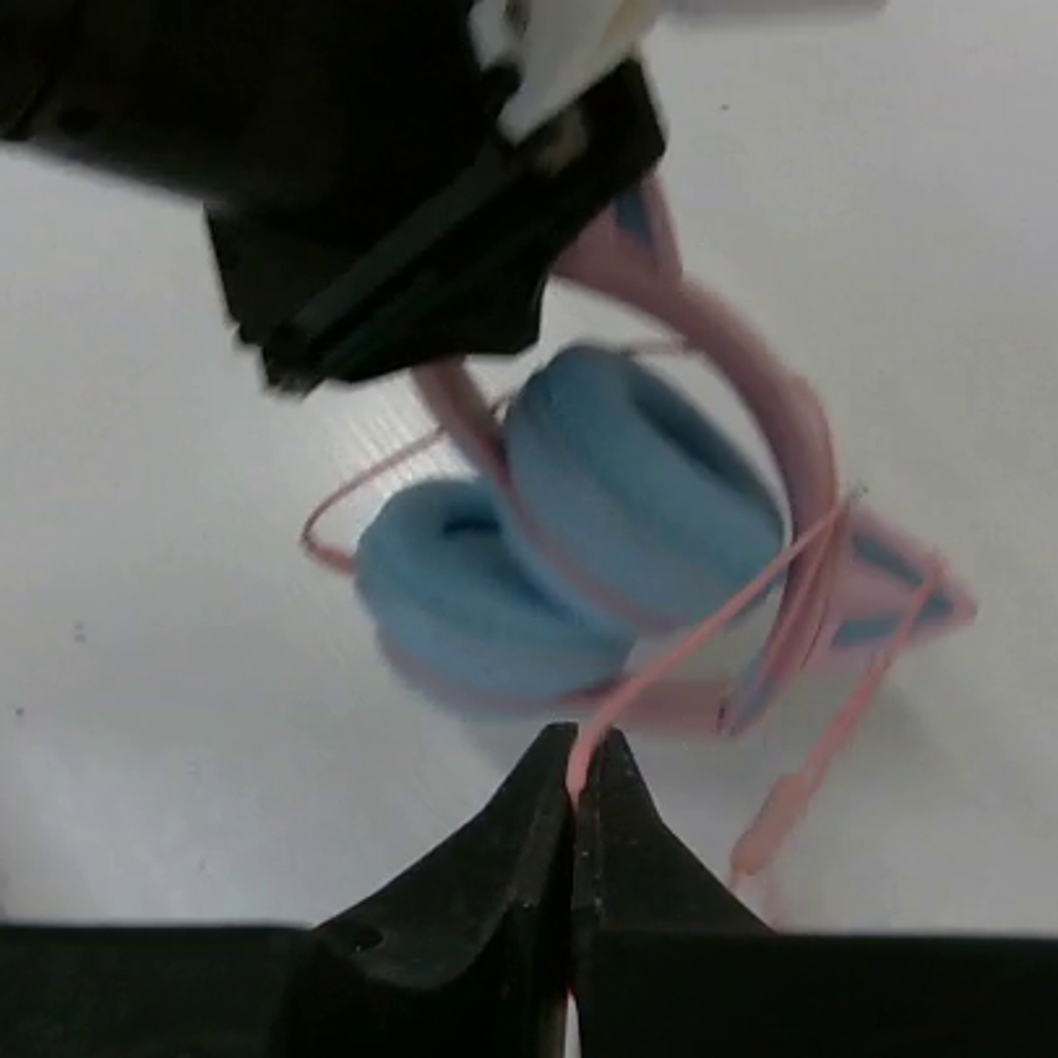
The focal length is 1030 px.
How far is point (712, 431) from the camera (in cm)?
27.8
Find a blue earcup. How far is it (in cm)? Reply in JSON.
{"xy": [631, 480], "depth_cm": 25.7}
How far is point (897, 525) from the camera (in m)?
0.431
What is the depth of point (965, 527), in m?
0.429
